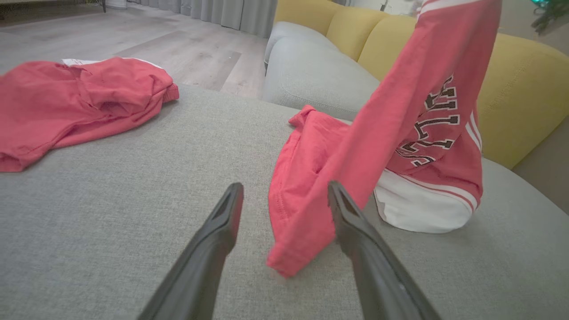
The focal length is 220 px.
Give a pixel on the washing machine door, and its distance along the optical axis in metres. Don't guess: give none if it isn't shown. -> none
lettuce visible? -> Nope.
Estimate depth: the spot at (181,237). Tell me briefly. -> 0.179 m.
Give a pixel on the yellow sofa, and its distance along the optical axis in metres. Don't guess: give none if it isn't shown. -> (511,80), 0.575 m
